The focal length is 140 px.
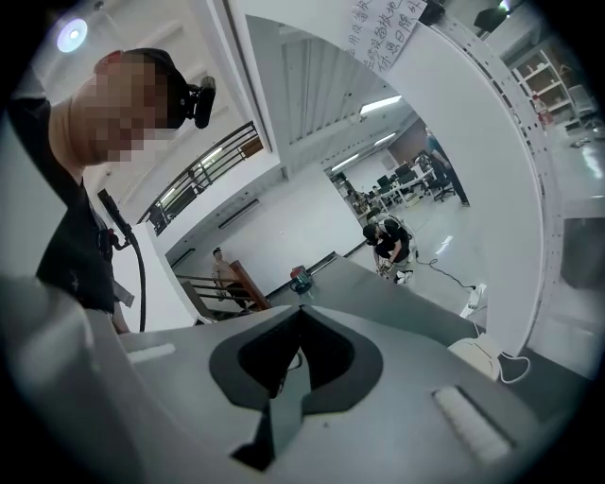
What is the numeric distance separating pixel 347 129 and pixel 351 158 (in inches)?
59.08

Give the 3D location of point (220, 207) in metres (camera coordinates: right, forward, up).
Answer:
(-1.684, 2.664, 0.591)

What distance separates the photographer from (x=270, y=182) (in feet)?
11.729

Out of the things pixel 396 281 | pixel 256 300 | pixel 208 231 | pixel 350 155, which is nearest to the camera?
pixel 396 281

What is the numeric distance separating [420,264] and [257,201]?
3.389m

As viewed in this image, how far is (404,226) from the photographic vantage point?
1892 millimetres

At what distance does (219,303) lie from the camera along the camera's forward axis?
314.4 cm

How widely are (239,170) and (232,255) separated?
218.2 centimetres

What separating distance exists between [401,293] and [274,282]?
3.123 metres

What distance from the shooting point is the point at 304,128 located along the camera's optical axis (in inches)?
91.25

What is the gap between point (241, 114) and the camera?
329.6 cm

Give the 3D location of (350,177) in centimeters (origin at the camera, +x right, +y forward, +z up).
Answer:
(171.4, 486.4, 215.7)

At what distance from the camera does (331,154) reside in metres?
4.172

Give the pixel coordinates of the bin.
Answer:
(476,352)

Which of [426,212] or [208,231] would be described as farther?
[208,231]

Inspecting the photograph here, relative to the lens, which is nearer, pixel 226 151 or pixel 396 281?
pixel 396 281

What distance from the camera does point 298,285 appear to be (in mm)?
2942

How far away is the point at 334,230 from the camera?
381.6 centimetres
